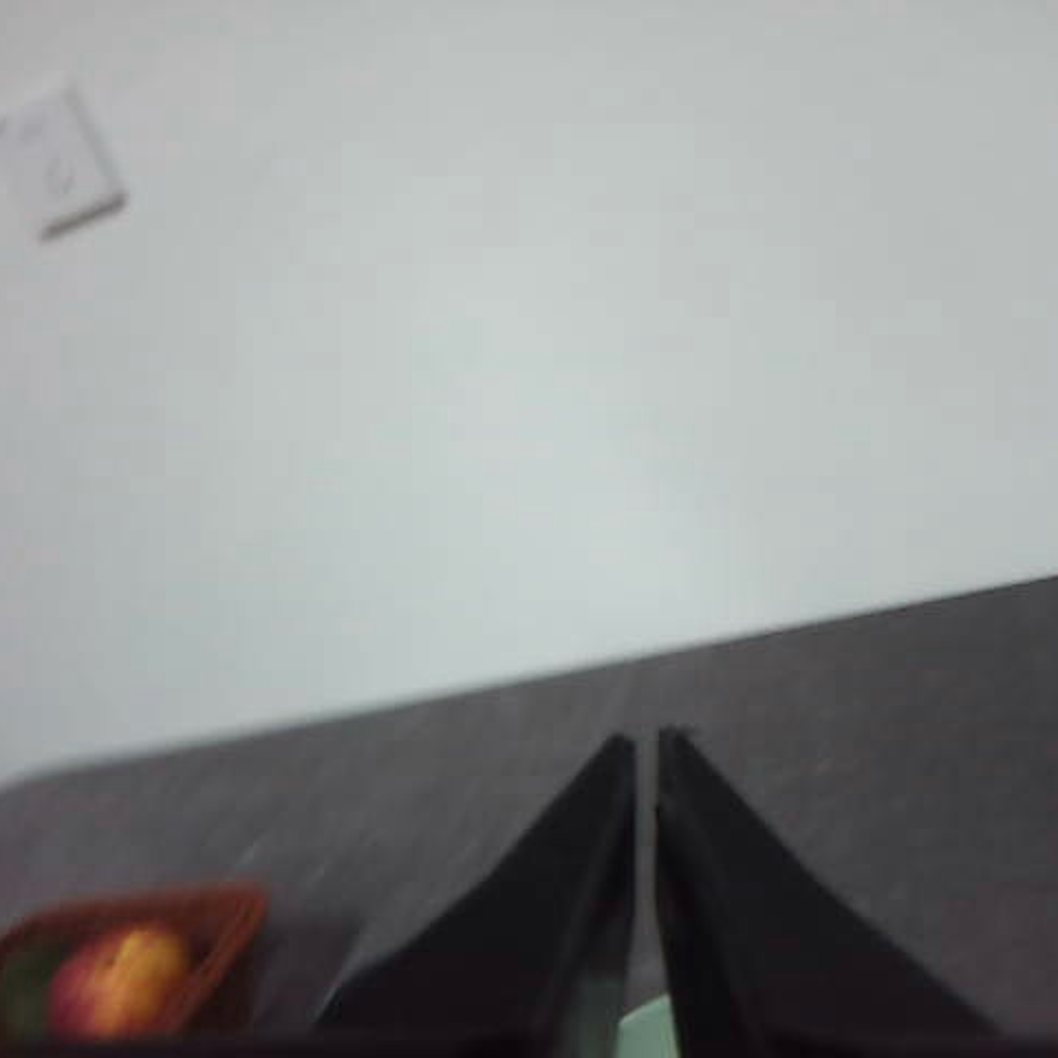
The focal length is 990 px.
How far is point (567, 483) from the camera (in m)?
0.78
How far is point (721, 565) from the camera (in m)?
0.78
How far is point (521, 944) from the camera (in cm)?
7.8
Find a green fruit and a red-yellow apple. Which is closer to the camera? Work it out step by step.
Green fruit: pixel (29, 970), depth ≈ 54.9 cm
Red-yellow apple: pixel (111, 990), depth ≈ 49.3 cm
Depths: 49.3 < 54.9
Answer: red-yellow apple
